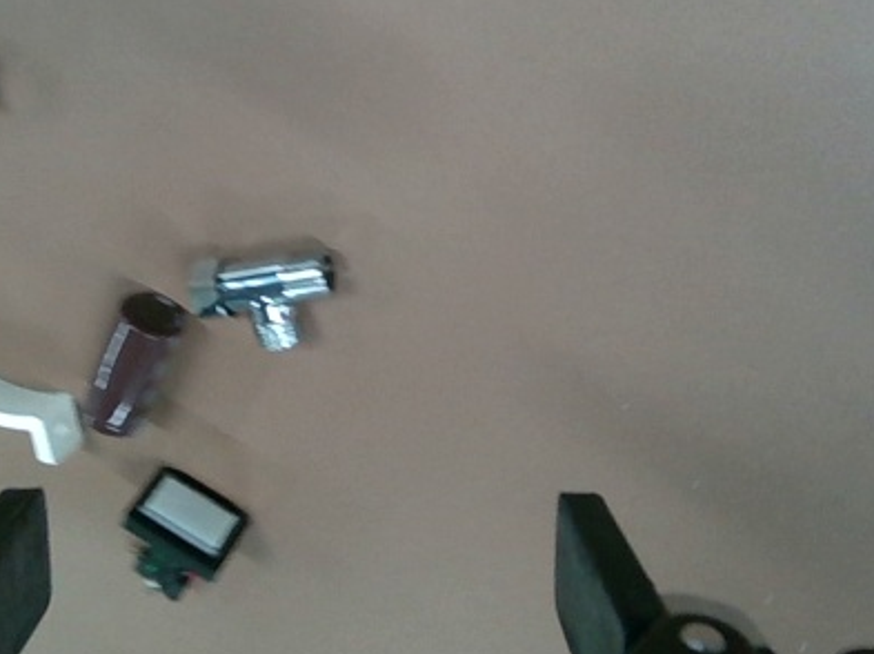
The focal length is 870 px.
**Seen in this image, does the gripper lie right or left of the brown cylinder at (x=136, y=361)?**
Right

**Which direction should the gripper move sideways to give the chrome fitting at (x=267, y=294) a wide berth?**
Right

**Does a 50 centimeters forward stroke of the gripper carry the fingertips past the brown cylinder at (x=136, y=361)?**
Yes

